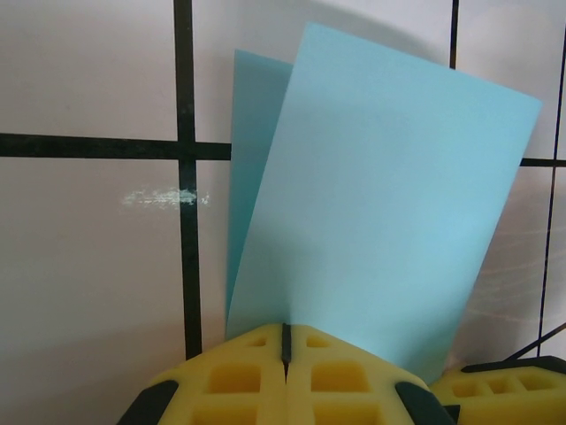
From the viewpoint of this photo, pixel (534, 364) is 0.14 m away.
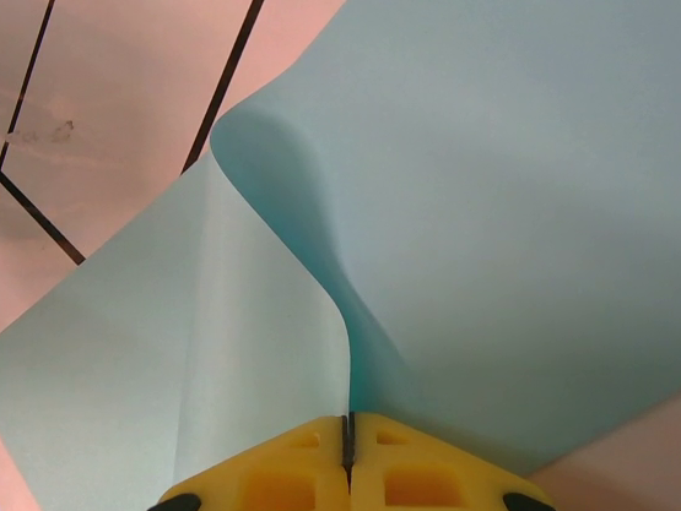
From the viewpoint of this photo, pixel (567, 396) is 0.08 m away.
